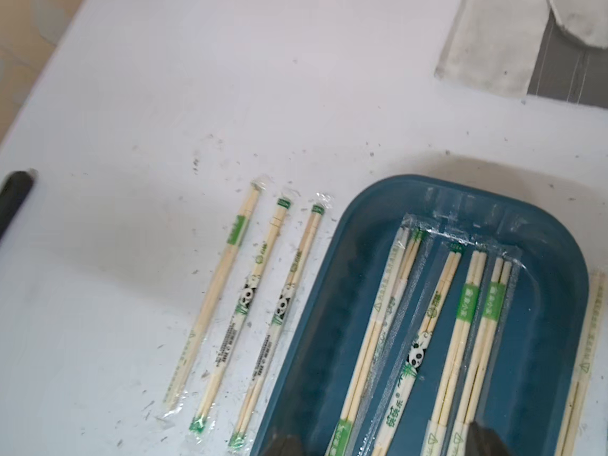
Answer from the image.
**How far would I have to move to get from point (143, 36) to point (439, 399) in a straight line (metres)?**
0.526 m

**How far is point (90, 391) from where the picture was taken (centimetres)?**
36.9 cm

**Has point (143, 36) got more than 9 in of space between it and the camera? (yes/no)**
Yes

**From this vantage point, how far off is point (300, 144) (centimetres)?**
37.1 cm

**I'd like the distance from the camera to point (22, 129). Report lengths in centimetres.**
54.0 cm

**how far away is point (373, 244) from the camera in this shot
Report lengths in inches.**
11.6 in

